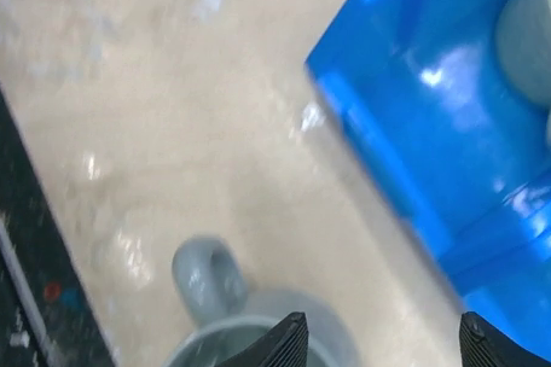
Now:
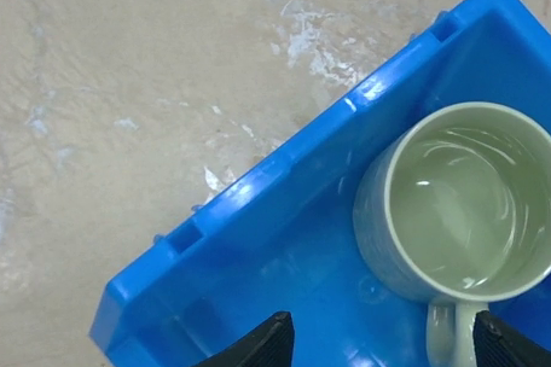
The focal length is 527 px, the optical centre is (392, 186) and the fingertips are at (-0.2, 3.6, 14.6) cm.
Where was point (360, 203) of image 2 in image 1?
[512, 7]
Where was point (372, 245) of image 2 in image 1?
[520, 39]
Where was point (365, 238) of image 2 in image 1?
[510, 39]
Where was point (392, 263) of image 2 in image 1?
[538, 48]
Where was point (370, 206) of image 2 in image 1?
[526, 1]
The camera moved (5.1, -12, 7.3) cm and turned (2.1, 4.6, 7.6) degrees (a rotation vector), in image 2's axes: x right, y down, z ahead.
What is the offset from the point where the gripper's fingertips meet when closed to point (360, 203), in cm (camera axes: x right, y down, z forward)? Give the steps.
Match in image 1: (512, 7)
Lens distortion: small
Corrected for the turn = (512, 7) rotated by (-2.1, -4.6, -7.6) degrees = (444, 19)
Disparity in y = 19 − 203 = -184 px
Pixels from centre = 19 − 186 = -167 px
Depth = (focal length × move down − pixels from centre × move ahead) / disparity = (527 × (-12) − (-167) × 7.3) / (-184) = (-6324 − (-1219.1)) / (-184) = -5104.9 / (-184) = 27.7 cm
Right of the camera = (x − centre x) × depth / focal length = (360 − 392) × 27.7 / 527 = -1.7 cm
Down from the camera = (y − centre y) × depth / focal length = (203 − 186) × 27.7 / 527 = 0.9 cm
From the fingertips = (right, down, depth) − fingertips = (-1.7, 0.9, 27.7) − (-0.2, 3.6, 14.6) = (-1.5, -2.7, 13.1) cm
Between the fingers? no
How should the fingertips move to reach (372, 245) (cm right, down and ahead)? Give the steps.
Match in image 1: (520, 39)
Lens distortion: small
Corrected for the turn = (520, 39) rotated by (-2.1, -4.6, -7.6) degrees = (456, 49)
Disparity in y = 49 − 245 = -196 px
Pixels from centre = 49 − 186 = -137 px
Depth = (focal length × move down − pixels from centre × move ahead) / disparity = (527 × (-12) − (-137) × 7.3) / (-196) = (-6324 − (-1000.1)) / (-196) = -5323.9 / (-196) = 27.2 cm
Right of the camera = (x − centre x) × depth / focal length = (372 − 392) × 27.2 / 527 = -1.0 cm
Down from the camera = (y − centre y) × depth / focal length = (245 − 186) × 27.2 / 527 = 3.0 cm
From the fingertips = (right, down, depth) − fingertips = (-1.0, 3.0, 27.2) − (-0.2, 3.6, 14.6) = (-0.8, -0.6, 12.6) cm
Between the fingers? no
